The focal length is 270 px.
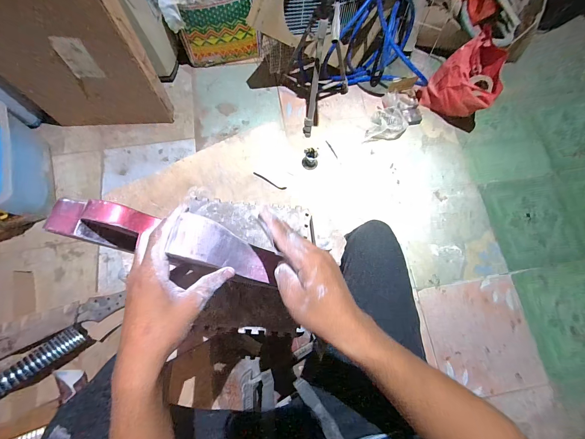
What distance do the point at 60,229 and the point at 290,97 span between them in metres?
1.147

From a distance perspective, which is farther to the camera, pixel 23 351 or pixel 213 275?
pixel 23 351

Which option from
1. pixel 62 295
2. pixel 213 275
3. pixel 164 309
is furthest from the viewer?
pixel 62 295

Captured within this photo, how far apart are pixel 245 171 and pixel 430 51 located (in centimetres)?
115.8

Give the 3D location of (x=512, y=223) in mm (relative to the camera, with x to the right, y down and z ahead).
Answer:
(935, 17, 1143)

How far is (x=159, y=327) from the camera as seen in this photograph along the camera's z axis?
0.830 ft

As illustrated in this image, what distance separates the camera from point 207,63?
4.143 feet

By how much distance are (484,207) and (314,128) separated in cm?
80.5

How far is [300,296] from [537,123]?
4.913 ft

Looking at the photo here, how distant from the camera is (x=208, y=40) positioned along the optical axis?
1164mm

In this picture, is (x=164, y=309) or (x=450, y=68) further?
(x=450, y=68)

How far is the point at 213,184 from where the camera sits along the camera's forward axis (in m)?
0.702

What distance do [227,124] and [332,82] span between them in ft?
1.668

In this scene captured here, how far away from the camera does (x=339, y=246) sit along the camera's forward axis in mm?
667

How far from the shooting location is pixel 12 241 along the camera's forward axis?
104.6 centimetres

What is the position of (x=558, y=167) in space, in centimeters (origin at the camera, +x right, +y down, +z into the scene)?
(107.7, -21.0, 109.1)

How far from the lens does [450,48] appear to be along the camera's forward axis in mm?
1196

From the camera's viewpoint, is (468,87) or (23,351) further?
(468,87)

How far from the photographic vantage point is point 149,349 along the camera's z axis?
24.6 cm

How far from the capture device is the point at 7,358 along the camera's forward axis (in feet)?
2.800

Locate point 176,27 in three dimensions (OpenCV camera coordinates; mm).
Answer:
(-456, -753, 1058)

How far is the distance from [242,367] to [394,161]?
1032 millimetres

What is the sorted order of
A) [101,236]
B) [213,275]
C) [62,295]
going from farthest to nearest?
1. [62,295]
2. [101,236]
3. [213,275]
